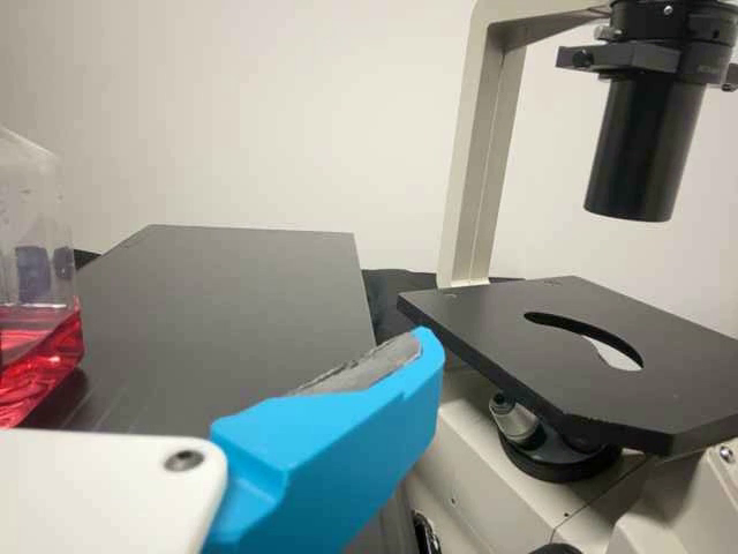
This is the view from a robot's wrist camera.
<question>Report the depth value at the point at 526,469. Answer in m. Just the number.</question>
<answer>0.319</answer>
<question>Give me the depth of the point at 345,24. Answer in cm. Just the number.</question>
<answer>93.5</answer>
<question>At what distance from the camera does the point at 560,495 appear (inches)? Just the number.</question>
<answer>11.9</answer>
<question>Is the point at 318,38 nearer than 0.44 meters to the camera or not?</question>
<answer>No.</answer>
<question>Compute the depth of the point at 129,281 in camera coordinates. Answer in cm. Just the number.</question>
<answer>42.7</answer>
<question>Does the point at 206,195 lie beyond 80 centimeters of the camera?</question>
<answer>Yes.</answer>
